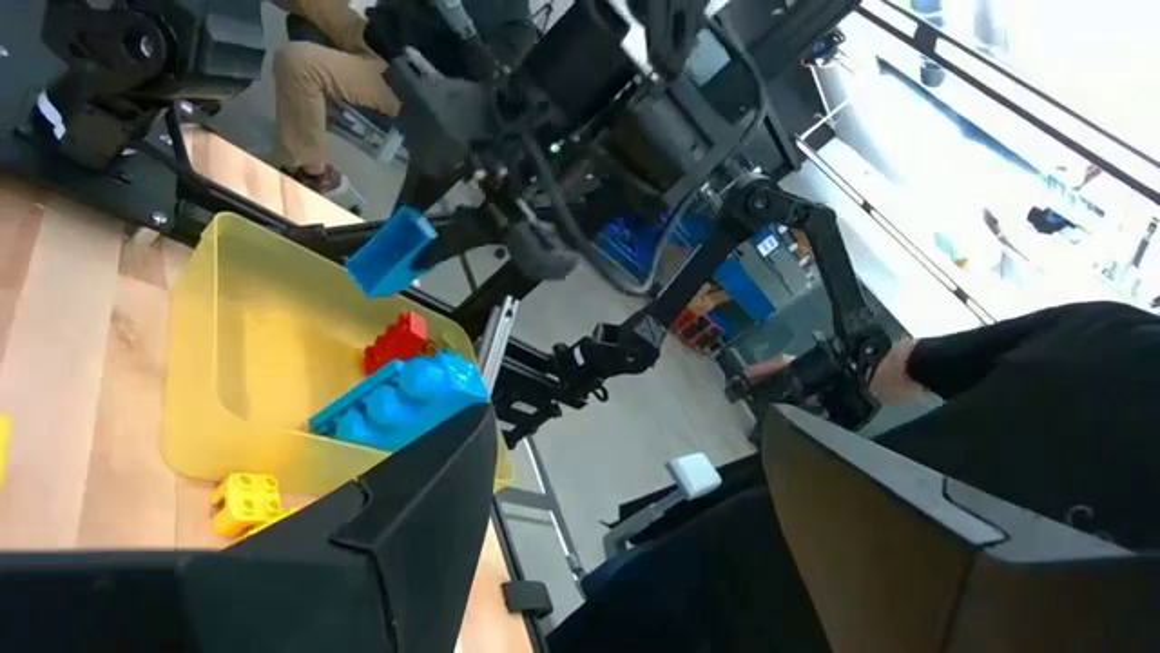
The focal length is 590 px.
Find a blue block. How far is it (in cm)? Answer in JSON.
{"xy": [381, 265], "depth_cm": 41.7}
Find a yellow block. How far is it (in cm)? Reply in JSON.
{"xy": [247, 499], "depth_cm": 33.7}
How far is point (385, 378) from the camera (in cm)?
40.1
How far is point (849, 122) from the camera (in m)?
4.81
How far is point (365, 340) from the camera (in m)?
0.56
